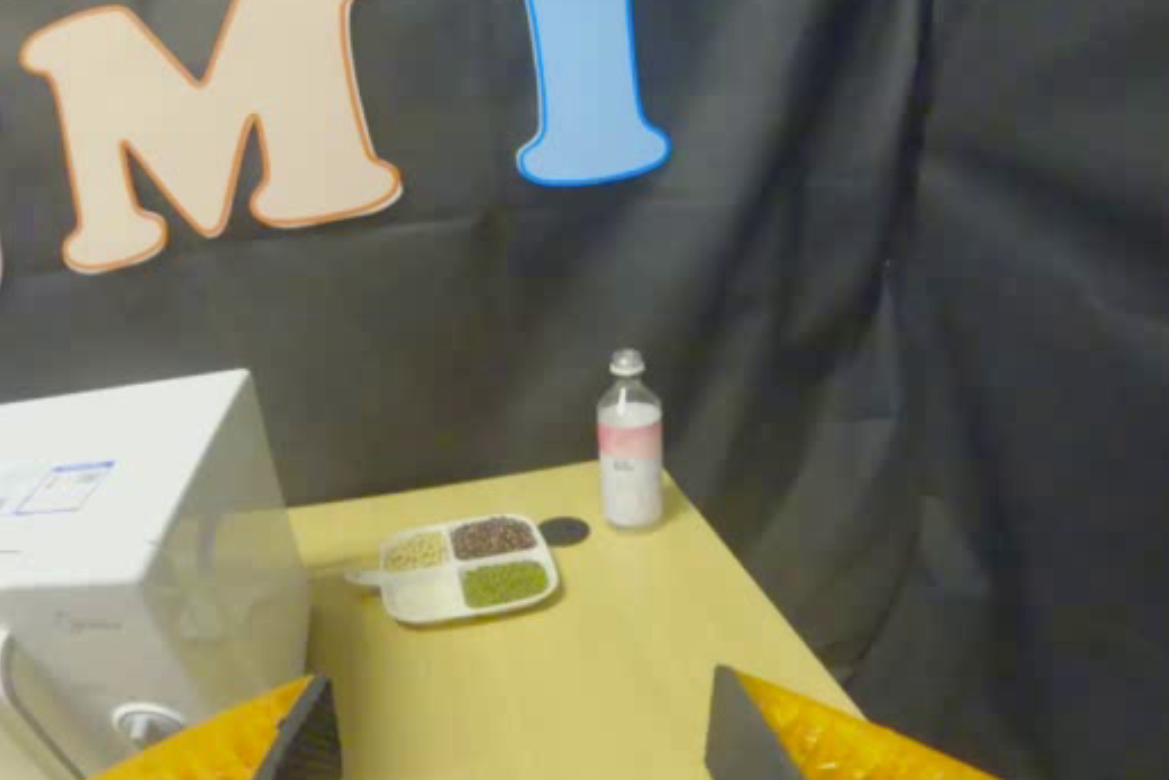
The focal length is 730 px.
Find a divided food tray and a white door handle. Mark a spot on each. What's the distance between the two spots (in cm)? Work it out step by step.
Divided food tray: at (467, 565), depth ≈ 64.5 cm
White door handle: at (3, 699), depth ≈ 25.7 cm
Offset across the image ≈ 20.8 cm
Depth offset = 64.5 - 25.7 = 38.8 cm
Straight-line distance = √(offset across the image² + depth offset²) = √(20.8² + 38.8²) = 44.0 cm
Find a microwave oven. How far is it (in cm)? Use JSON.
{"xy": [30, 519], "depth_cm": 32.2}
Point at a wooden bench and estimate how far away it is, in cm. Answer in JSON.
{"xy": [533, 756], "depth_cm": 42.9}
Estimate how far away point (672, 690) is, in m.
0.473
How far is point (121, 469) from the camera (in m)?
0.378
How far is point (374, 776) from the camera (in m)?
0.420
